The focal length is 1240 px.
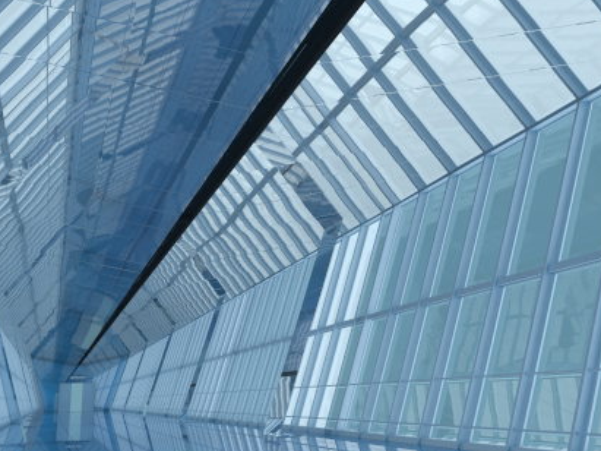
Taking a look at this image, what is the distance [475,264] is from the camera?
3626cm

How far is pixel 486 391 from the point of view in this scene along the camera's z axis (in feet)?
110

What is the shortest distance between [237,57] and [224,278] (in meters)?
27.1

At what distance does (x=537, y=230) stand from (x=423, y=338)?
178 inches

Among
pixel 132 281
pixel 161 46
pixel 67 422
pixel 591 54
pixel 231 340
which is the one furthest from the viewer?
pixel 67 422

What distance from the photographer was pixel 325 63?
440 inches

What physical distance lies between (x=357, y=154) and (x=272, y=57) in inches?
261

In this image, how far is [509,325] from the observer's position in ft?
112

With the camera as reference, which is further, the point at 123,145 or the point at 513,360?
the point at 513,360

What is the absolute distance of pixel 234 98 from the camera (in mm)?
12690

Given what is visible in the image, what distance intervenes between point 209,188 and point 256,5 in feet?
30.6

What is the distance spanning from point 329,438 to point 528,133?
25.6 ft

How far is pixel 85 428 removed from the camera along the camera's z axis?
3907cm

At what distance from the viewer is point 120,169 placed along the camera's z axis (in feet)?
58.0

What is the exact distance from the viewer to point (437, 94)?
13993mm

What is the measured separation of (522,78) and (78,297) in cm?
2845

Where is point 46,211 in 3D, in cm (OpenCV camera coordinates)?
(-453, -34, 2310)

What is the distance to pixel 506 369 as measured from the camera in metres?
33.4

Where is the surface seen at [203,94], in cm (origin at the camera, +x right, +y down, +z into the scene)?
(-98, -134, 1274)

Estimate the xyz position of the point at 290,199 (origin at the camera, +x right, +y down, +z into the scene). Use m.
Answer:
(-0.16, -0.47, 21.35)

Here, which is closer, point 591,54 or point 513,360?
point 591,54

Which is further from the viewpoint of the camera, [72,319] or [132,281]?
[72,319]

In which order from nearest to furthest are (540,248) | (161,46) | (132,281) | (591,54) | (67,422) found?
(161,46), (591,54), (132,281), (540,248), (67,422)
